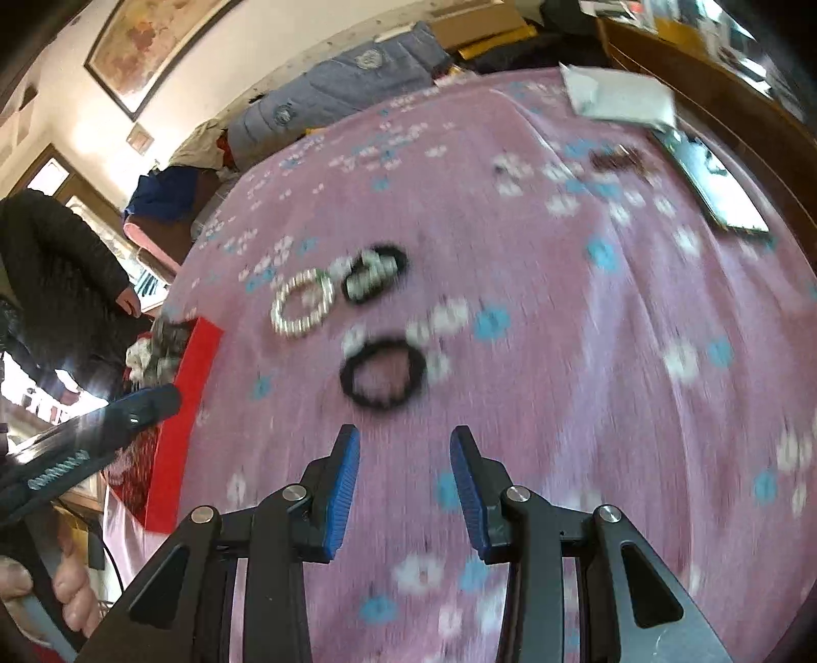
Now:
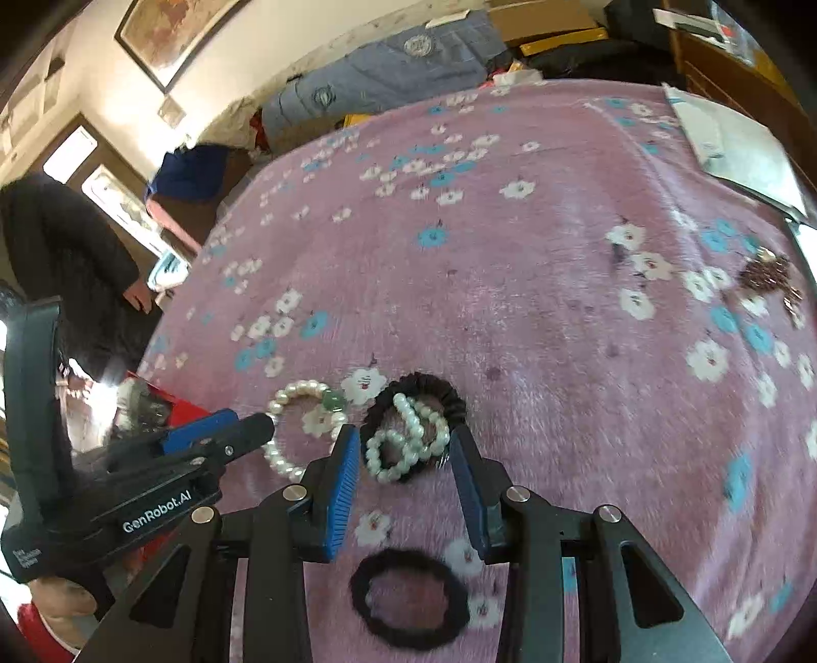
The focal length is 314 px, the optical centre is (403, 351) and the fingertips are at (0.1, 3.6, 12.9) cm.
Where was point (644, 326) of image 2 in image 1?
[514, 198]
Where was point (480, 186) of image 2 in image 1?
[414, 154]
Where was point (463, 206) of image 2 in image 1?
[402, 166]
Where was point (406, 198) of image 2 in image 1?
[363, 169]
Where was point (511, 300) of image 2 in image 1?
[432, 204]
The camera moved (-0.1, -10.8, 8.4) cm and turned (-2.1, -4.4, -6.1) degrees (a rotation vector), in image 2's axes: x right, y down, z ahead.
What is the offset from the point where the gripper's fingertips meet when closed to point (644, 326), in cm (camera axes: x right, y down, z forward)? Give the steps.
In image 1: (514, 198)
Lens distortion: too large to triangulate
Depth: about 12.2 cm
Right of the camera: about 12.0 cm
Down from the camera: about -1.2 cm
From the fingertips = (right, down, depth) - fingertips = (12.0, -1.2, 12.2) - (0.1, 3.6, 12.9) = (11.9, -4.8, -0.7) cm
Between the fingers? no
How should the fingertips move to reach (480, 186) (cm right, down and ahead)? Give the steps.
In image 1: (414, 154)
Lens distortion: too large to triangulate
Depth: about 21.8 cm
Right of the camera: about 6.1 cm
Down from the camera: about -13.1 cm
From the fingertips = (right, down, depth) - fingertips = (6.1, -13.1, 21.8) - (0.1, 3.6, 12.9) = (6.0, -16.7, 8.9) cm
Between the fingers? no
